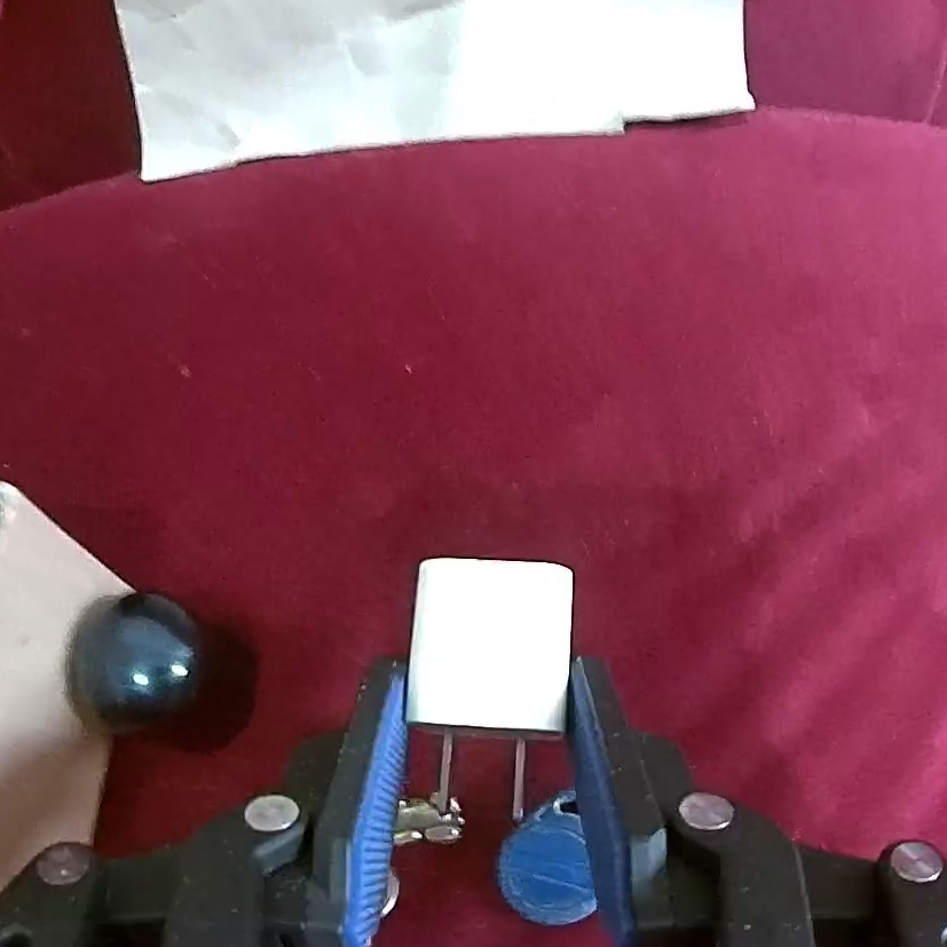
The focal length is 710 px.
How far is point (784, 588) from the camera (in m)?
0.174
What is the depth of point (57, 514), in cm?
21.2
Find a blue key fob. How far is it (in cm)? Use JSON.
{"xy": [543, 867], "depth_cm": 14.5}
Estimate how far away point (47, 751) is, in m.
0.141
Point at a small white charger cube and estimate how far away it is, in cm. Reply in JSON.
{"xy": [491, 624], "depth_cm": 11.7}
